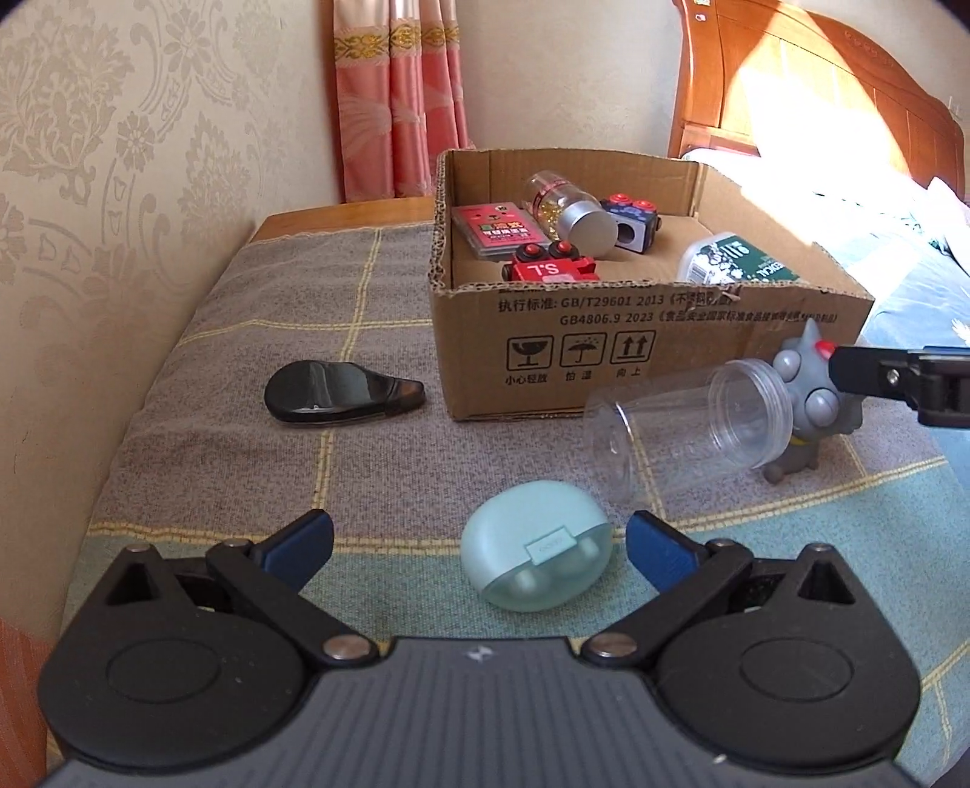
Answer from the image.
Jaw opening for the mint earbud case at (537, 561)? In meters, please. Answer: Somewhere near 0.057 meters.
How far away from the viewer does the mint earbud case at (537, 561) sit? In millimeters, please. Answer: 157 millimeters, roughly.
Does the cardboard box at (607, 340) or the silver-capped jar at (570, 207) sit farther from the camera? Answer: The silver-capped jar, it's more distant.
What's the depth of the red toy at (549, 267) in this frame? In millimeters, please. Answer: About 246 millimeters.
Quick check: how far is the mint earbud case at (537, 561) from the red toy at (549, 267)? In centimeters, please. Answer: The distance is about 16.3 centimeters.
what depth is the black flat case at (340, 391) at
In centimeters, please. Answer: The camera is 23.1 centimeters from the black flat case at (340, 391).
